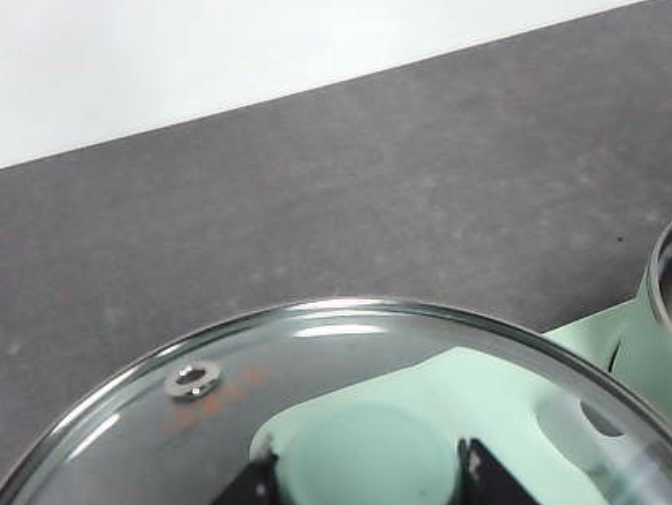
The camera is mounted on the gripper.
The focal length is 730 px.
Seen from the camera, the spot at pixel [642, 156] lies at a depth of 62.5 cm.
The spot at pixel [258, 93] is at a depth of 69.1 cm.
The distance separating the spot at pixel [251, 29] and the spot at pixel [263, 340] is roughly 51.1 cm.
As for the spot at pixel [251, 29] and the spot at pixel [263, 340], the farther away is the spot at pixel [251, 29].
